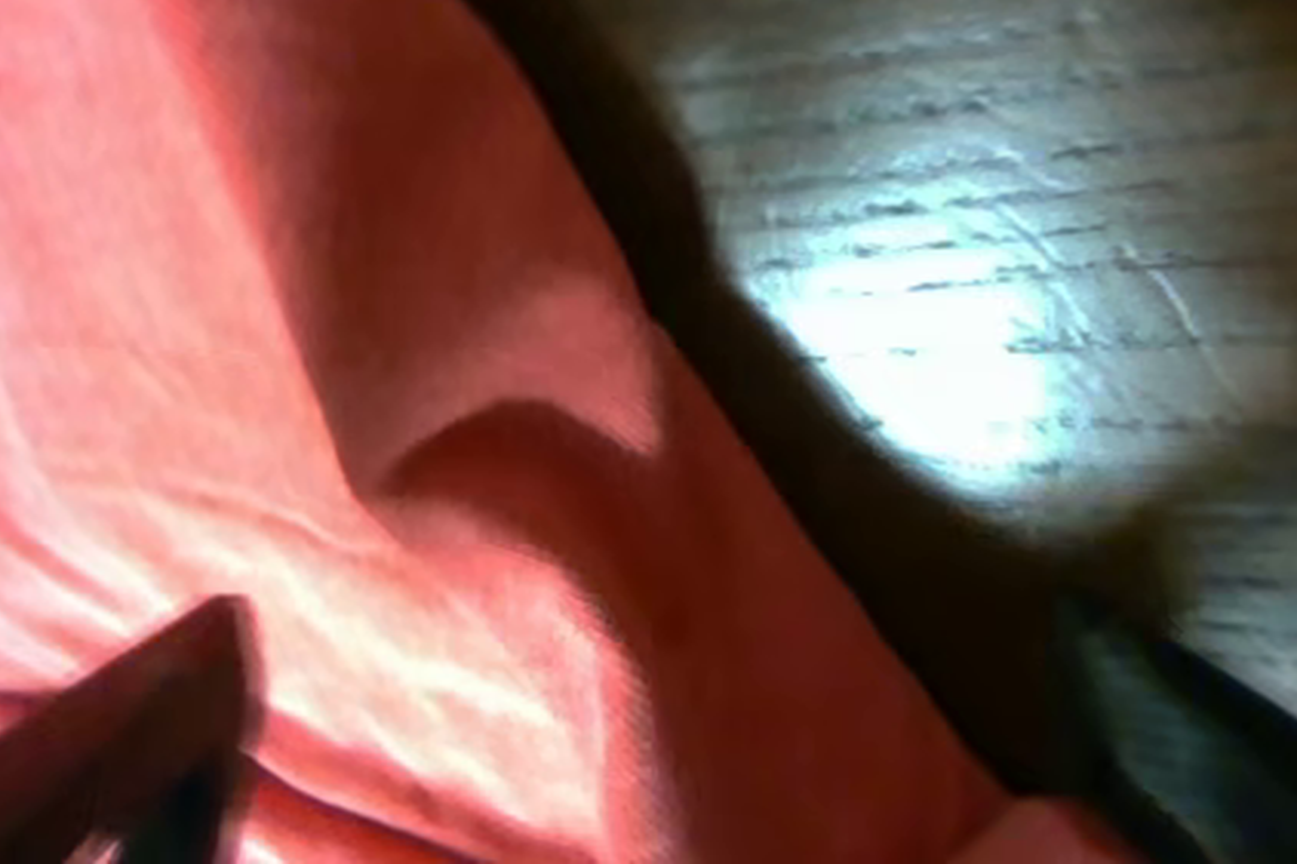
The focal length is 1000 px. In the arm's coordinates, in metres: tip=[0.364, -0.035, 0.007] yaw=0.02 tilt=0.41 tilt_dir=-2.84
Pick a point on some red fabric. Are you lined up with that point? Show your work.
Red fabric: pixel (155, 321)
Going straight down, the gripper lands at: (640, 672)
Gap right in the picture ≈ -0.074 m
Gap up in the picture ≈ 0.012 m
Picture right, in the arm's axes = (cos(yaw), sin(yaw)) = (cos(0.02), sin(0.02)) = (1.000, 0.020)
Picture up, in the arm's axes = (-sin(yaw), cos(yaw)) = (-0.020, 1.000)
Move = gap right × picture right + gap up × picture up = -0.074 × (1.000, 0.020) + 0.012 × (-0.020, 1.000) = (-0.074, 0.011) m
Target = tip + move = (0.364, -0.035) + (-0.074, 0.011) = (0.290, -0.024) m
Length of the move = √((-0.074)² + 0.011²) = 0.075 m
Lined up (within 0.02 m)? 0.075 ≥ 0.02, so no
